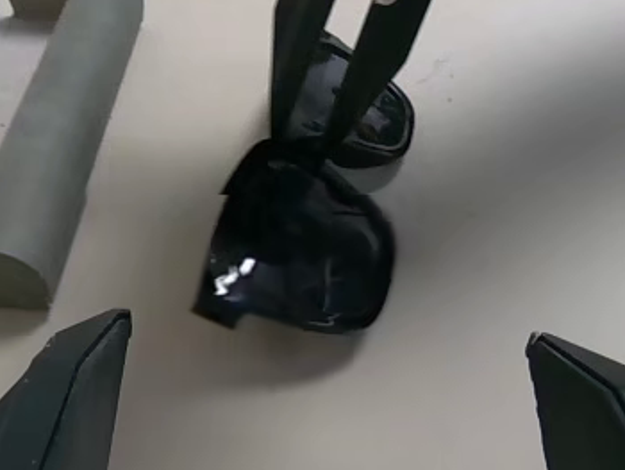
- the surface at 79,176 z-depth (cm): 23.0
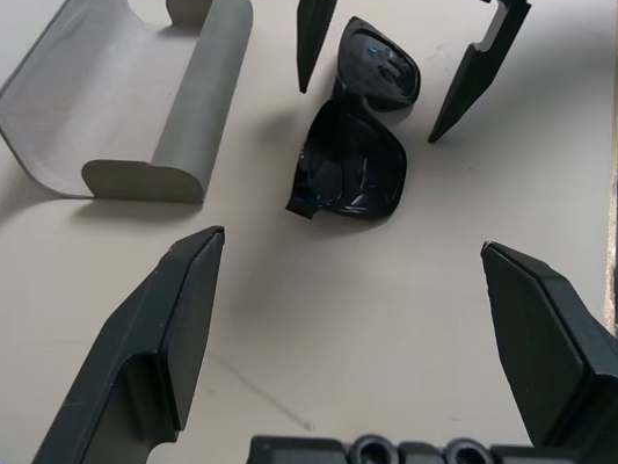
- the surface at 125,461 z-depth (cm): 7.6
